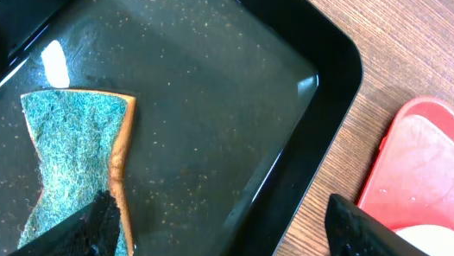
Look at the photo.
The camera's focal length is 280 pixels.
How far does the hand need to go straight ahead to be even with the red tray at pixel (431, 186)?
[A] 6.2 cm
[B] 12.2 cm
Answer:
B
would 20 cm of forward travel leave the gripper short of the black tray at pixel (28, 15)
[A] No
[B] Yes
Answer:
A
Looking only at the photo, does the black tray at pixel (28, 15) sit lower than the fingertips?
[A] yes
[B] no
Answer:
B
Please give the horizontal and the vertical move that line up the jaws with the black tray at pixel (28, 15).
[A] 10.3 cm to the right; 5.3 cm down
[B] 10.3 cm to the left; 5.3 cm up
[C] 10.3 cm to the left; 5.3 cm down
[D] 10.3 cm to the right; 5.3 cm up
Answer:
B
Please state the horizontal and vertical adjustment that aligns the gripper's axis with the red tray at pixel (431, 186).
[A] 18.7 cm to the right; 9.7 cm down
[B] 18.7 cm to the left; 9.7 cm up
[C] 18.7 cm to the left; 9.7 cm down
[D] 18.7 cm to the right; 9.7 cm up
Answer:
A
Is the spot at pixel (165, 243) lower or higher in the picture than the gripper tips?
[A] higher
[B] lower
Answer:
B
